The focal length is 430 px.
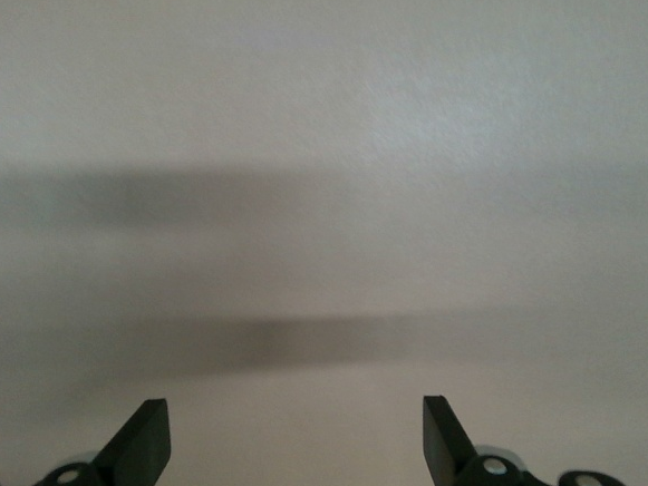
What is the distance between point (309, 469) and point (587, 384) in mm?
181

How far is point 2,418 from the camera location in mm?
250

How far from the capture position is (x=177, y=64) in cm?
21.6

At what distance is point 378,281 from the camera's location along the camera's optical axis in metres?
0.244

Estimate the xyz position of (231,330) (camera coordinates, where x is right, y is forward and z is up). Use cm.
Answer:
(-5.3, 24.6, -5.0)

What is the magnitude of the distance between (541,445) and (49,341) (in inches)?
11.98

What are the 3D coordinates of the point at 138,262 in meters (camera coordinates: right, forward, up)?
(-0.101, 0.235, -0.011)

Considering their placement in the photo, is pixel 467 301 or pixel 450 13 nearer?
pixel 450 13

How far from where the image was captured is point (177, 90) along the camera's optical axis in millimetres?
218

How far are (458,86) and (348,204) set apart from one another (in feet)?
0.276

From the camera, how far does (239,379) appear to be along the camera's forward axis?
0.827ft

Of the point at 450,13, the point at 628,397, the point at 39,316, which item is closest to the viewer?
the point at 450,13

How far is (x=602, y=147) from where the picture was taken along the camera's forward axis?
235 millimetres

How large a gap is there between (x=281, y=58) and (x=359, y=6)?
0.047 m

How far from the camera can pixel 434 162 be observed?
0.232m

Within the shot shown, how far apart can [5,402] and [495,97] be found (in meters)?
0.324

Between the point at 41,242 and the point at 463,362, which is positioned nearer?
the point at 41,242

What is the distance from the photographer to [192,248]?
0.771 ft

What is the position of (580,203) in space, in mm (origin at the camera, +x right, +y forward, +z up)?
(144, 240, 22)

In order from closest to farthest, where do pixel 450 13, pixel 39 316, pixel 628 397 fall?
pixel 450 13
pixel 39 316
pixel 628 397

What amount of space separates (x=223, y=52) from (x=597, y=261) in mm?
236

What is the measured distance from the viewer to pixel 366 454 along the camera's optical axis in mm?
266

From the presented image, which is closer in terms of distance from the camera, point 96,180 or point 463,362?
point 96,180
